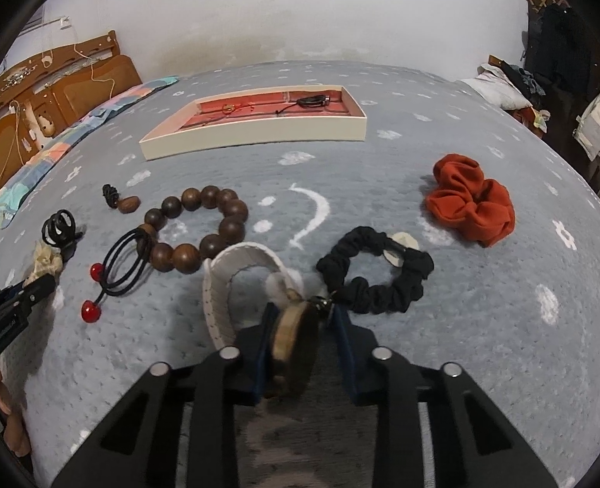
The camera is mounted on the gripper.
> Determine whether the spot at pixel [285, 114] is positioned at a distance of less than 6 inches from the camera.
No
> How far is the watch located at [292, 333] located from the spot at pixel [401, 275]? Round it.
3 inches
> Would you say the spot at pixel [172, 235] or the watch located at [292, 333] is farther from the camera?
The spot at pixel [172, 235]
> What depth does the camera see the tray located at [265, 137] at? Round it.
11 inches
> The spot at pixel [401, 275] vs the spot at pixel [143, 111]: is the first one nearer the camera?
Yes
